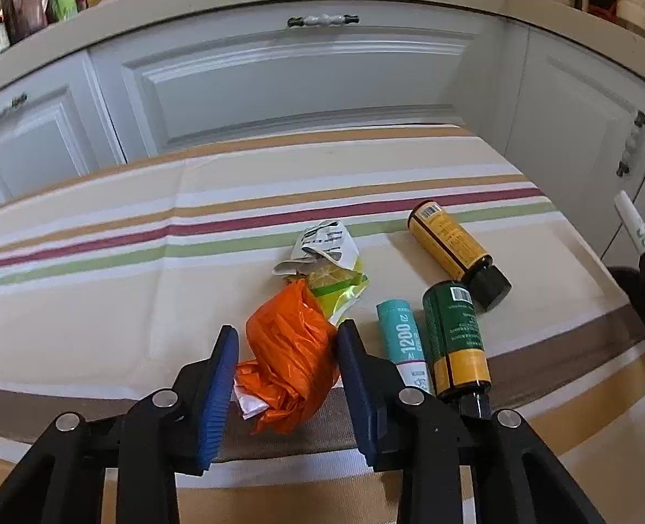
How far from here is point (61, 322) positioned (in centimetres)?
15.5

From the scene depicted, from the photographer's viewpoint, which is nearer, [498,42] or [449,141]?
[449,141]

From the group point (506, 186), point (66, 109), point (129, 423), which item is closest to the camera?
point (129, 423)

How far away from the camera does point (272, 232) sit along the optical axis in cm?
20.7

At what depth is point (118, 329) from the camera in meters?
0.15

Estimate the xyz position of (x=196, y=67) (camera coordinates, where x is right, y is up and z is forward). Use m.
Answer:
(-0.203, 0.323, 0.459)

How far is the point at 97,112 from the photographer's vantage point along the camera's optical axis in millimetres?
443

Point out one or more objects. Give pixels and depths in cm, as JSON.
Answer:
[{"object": "green bottle", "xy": [454, 338], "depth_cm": 13.2}, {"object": "yellow bottle", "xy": [454, 243], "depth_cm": 17.2}, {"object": "yellow-green wrapper", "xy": [329, 267], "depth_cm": 14.7}, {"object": "teal tube", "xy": [402, 343], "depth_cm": 13.9}, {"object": "crumpled orange bag", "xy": [291, 357], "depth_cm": 11.0}, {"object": "striped tablecloth", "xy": [63, 311], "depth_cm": 16.0}]

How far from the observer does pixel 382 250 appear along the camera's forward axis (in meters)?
0.20

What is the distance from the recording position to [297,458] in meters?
0.12

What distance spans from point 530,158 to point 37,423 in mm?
833

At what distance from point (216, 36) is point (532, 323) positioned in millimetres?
554

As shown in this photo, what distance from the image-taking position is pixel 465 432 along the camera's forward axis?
0.237 ft

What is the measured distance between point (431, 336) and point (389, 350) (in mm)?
20

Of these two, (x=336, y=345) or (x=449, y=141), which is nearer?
(x=336, y=345)

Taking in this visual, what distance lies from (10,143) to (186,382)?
0.69 meters

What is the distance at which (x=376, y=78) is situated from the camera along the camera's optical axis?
0.56 m

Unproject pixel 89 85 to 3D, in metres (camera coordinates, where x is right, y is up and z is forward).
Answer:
(-0.385, 0.298, 0.403)
